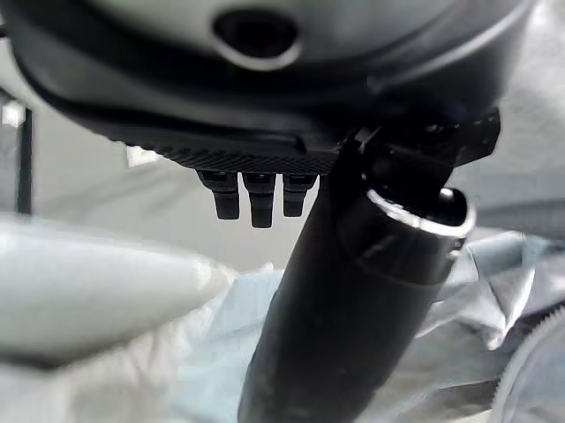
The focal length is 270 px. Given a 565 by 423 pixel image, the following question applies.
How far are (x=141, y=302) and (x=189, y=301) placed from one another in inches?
2.79

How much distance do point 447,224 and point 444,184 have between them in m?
0.011

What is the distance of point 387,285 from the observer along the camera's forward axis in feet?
0.255

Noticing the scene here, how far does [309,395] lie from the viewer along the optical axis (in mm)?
107

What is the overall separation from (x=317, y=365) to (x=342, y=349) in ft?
0.044

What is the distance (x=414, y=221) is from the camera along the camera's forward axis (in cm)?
6.9

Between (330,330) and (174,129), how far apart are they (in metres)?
0.077

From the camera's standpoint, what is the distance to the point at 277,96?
0.056 metres

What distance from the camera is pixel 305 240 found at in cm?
9.0

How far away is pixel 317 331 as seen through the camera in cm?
9.4

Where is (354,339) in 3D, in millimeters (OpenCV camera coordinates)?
(20, 40, 91)

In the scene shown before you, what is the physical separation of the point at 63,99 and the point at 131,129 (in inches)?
0.54

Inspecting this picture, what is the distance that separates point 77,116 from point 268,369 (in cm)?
10.7

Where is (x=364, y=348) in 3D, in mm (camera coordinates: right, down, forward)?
(24, 43, 92)

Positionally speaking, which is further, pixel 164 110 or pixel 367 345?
pixel 367 345

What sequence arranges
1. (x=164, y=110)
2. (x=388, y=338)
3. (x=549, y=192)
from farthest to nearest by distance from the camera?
(x=549, y=192) > (x=388, y=338) > (x=164, y=110)

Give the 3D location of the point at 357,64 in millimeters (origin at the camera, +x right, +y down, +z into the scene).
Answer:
(13, -32, 54)

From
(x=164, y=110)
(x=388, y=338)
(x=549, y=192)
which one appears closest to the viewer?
(x=164, y=110)

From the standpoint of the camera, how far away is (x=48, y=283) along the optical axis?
0.269m

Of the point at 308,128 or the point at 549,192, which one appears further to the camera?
the point at 549,192

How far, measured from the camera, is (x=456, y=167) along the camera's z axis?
7.1 cm

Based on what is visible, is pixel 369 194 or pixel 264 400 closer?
pixel 369 194

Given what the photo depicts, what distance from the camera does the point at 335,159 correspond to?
7.3 cm
